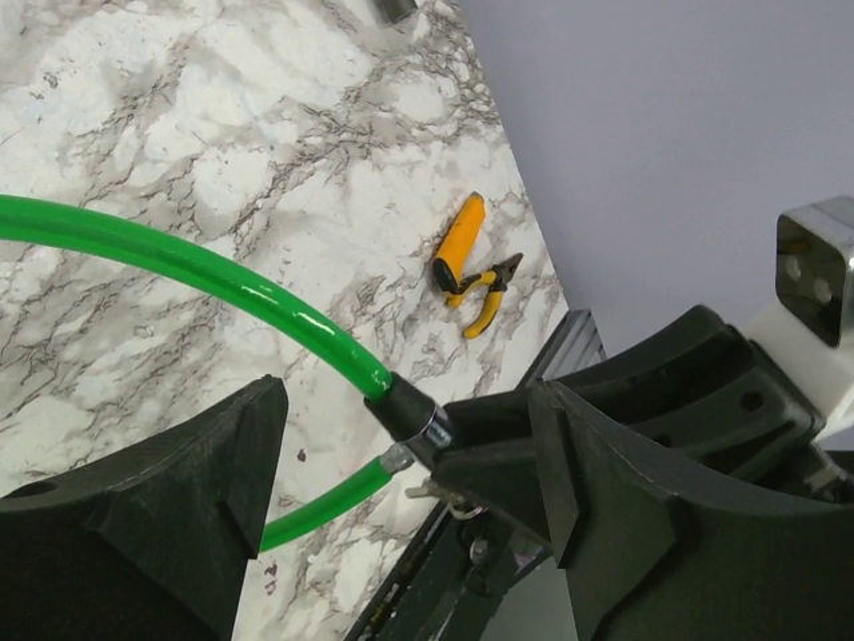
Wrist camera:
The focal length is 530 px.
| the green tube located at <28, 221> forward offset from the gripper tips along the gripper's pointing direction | 3 cm. |
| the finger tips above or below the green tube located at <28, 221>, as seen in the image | Below. |
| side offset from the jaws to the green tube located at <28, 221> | Left by 10 cm. |
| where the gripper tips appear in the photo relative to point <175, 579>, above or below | Above. |
